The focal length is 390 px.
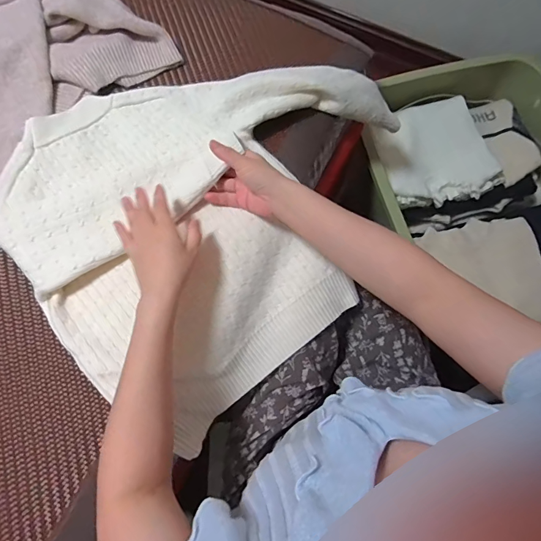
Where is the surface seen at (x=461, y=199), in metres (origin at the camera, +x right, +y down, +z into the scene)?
(0.408, -0.152, 0.827)

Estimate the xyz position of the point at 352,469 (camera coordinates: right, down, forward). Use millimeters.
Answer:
(57, 136, 270)

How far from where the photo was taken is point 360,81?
2.014 ft

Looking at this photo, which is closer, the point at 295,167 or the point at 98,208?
the point at 98,208

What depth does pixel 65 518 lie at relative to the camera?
1.435 ft

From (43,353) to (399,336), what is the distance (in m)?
0.491

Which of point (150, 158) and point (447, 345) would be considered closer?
point (447, 345)

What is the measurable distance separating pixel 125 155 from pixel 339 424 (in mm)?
458

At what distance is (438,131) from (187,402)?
74.5 cm

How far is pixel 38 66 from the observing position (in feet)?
1.898

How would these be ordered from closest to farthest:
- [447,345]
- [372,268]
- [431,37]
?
[447,345], [372,268], [431,37]

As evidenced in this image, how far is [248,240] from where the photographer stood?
52.6cm

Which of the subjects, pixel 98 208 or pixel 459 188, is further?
pixel 459 188

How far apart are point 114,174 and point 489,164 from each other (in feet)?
2.486

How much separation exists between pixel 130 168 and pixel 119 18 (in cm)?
25.5

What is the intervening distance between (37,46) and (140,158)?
25.1cm

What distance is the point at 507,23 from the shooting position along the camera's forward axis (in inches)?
46.61

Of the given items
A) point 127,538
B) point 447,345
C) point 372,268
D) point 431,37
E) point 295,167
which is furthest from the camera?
point 431,37

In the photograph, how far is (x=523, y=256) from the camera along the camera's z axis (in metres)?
0.755

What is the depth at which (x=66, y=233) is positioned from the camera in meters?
0.502

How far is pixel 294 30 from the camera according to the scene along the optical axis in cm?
70.3

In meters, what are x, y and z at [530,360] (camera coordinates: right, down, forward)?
(0.192, 0.066, 0.289)

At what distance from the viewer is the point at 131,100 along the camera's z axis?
22.68 inches
